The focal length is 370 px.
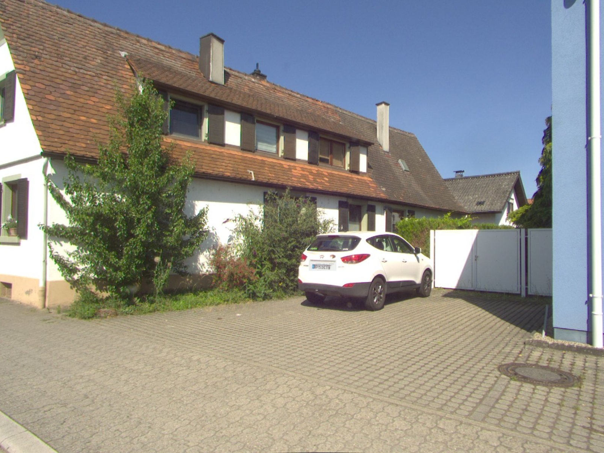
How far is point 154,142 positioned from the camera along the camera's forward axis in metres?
8.29

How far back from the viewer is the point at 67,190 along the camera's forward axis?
8121mm

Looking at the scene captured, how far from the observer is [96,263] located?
26.8 ft

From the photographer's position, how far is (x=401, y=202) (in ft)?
50.3

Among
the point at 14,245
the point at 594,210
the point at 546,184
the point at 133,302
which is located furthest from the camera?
the point at 546,184

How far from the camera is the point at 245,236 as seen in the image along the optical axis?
35.9ft

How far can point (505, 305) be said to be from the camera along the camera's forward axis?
8606mm

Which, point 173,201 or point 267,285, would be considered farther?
point 267,285

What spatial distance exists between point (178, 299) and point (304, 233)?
373 centimetres

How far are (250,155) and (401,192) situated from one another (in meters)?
7.67

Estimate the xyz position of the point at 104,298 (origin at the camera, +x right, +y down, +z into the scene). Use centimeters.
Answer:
(-414, 145, 796)

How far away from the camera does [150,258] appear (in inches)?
332

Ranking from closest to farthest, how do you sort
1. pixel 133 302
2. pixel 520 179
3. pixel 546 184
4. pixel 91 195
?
pixel 91 195 → pixel 133 302 → pixel 546 184 → pixel 520 179

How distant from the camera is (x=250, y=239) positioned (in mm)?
9686

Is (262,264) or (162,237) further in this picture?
(262,264)

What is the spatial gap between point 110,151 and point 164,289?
130 inches

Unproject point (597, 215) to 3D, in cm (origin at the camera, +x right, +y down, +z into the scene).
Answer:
(393, -14, 475)

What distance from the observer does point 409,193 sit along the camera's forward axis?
16.7 meters

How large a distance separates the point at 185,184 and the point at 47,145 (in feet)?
9.38

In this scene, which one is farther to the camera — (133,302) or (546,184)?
(546,184)

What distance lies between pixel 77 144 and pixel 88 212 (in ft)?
5.54

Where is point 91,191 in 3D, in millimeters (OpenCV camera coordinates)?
(-4099, -653, 7445)

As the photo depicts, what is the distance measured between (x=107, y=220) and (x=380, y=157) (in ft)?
41.5
